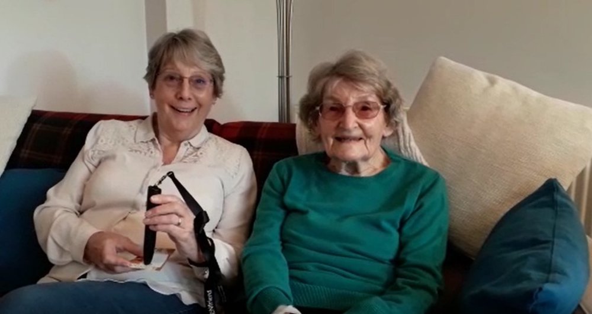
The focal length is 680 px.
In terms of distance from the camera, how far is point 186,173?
1.80 meters

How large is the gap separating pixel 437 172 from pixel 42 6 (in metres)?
1.65

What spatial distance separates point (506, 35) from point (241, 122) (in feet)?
3.15

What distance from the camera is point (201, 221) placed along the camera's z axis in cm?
157

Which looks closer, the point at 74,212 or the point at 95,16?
the point at 74,212

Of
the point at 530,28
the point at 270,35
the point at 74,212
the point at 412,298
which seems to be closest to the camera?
the point at 412,298

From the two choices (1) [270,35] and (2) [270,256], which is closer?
(2) [270,256]

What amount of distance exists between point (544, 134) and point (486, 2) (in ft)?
2.76

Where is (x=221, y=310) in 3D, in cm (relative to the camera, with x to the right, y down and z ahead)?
(-18, 36, 161)

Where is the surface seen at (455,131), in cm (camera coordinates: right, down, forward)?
(40, -6, 173)

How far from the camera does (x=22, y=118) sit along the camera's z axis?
2.18 metres

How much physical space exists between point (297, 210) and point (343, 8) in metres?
1.16

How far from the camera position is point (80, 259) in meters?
1.71

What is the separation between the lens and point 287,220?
1.71 metres

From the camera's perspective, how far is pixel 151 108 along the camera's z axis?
114 inches

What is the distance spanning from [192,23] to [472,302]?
1.84 metres

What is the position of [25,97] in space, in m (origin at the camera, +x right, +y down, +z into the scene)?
(-0.88, -0.19, 2.22)

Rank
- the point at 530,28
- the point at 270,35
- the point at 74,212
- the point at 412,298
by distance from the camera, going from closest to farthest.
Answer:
the point at 412,298 < the point at 74,212 < the point at 530,28 < the point at 270,35

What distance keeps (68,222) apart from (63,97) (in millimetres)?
1061

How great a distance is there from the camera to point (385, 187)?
165cm

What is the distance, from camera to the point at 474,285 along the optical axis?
4.27 feet

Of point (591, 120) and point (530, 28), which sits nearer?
point (591, 120)

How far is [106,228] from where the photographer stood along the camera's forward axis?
5.83 feet
